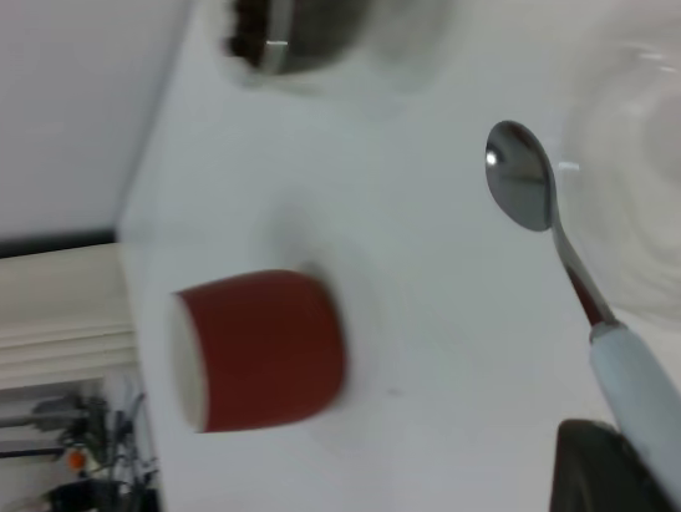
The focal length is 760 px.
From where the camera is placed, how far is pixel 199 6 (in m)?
0.591

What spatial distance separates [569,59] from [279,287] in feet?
0.744

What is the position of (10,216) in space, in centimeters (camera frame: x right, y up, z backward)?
(-41.0, 4.9, -94.8)

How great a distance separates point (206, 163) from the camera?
628 millimetres

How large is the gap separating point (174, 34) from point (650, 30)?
1.642 feet

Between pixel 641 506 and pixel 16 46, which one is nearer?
pixel 641 506

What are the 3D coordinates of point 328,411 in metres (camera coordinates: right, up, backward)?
(-0.008, -0.097, -0.471)

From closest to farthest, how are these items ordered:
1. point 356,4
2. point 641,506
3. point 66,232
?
1. point 641,506
2. point 356,4
3. point 66,232

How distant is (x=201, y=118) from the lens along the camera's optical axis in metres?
0.626

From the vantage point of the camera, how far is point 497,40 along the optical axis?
0.934 ft

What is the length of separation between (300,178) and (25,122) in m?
0.406

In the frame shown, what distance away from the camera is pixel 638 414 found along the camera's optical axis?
0.362 feet

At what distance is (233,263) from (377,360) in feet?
0.741

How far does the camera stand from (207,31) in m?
0.581

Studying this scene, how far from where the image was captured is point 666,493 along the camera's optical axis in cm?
10.4

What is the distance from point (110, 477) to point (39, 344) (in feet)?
3.353

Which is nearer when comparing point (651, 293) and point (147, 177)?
point (651, 293)

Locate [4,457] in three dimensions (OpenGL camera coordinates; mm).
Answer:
(-775, -466, -1752)

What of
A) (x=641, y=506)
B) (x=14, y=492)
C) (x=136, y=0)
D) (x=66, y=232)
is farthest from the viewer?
(x=14, y=492)

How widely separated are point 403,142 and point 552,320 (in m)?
0.116

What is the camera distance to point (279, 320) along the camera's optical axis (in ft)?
1.363

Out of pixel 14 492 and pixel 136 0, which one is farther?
pixel 14 492

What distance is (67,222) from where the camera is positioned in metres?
1.000
